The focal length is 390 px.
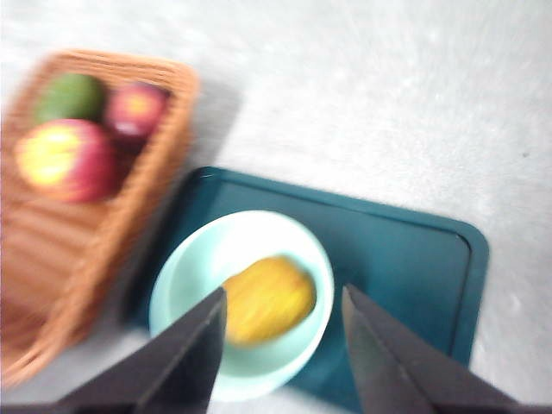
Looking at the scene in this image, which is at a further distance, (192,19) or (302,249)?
(192,19)

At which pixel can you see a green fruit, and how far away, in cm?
[73,97], 36.4 cm

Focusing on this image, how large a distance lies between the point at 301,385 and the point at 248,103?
0.887 feet

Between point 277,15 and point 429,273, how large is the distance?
1.094 feet

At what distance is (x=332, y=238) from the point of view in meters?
0.32

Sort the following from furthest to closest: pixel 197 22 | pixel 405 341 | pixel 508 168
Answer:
pixel 197 22, pixel 508 168, pixel 405 341

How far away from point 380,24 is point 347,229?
233mm

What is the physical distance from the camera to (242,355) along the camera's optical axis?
275mm

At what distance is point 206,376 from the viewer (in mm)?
101

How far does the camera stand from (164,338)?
89mm

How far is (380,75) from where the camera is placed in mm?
381

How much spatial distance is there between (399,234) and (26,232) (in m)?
0.35

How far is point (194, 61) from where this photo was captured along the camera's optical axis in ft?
1.46

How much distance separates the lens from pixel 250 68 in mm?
424

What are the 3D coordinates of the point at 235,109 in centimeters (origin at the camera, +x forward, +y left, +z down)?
(40.4, 5.0, -10.0)

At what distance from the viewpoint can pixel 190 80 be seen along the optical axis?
34.0cm

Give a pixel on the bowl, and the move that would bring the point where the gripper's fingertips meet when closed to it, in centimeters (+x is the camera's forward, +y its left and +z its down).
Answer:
(185, 289), offset (16.4, 7.2, 3.2)

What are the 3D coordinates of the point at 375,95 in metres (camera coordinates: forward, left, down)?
(0.373, -0.089, -0.106)

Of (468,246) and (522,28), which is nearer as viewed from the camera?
(468,246)

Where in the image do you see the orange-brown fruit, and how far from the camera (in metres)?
(268,298), 0.266 metres
